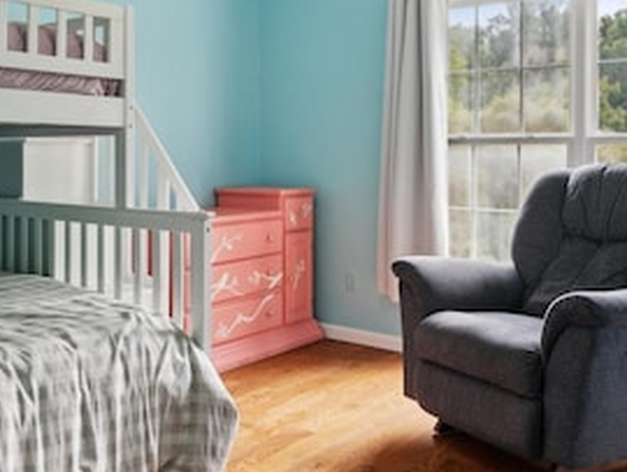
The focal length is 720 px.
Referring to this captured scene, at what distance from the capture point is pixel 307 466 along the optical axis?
2.50 metres

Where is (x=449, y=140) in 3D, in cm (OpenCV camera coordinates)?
(66, -50, 387)

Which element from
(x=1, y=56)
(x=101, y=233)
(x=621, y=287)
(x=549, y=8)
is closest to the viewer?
(x=1, y=56)

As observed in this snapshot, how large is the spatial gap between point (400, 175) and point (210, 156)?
1.04 metres

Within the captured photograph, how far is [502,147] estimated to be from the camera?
3777mm

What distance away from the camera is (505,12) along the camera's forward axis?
3720mm

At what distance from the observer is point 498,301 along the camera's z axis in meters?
2.93

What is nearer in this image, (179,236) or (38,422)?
(38,422)

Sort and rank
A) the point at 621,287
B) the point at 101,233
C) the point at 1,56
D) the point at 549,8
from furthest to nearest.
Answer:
the point at 549,8, the point at 621,287, the point at 101,233, the point at 1,56

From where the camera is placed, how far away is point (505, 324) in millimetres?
2655

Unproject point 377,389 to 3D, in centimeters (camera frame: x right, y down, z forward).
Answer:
(25, 66, 335)

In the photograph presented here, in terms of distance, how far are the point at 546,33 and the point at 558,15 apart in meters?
0.10

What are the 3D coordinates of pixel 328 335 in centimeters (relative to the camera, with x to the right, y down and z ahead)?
(5, 54, 420)

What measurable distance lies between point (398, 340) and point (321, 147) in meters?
1.11

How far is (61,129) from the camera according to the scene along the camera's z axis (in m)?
2.31

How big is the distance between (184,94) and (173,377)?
7.32 feet

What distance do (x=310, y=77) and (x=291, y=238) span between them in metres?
0.94

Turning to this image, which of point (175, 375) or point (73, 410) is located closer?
point (73, 410)

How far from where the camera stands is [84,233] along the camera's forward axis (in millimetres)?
2323

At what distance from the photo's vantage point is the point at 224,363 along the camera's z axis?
3.49 meters

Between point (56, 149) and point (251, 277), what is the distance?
1197mm

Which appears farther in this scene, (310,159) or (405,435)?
(310,159)

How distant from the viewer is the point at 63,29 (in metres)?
1.99
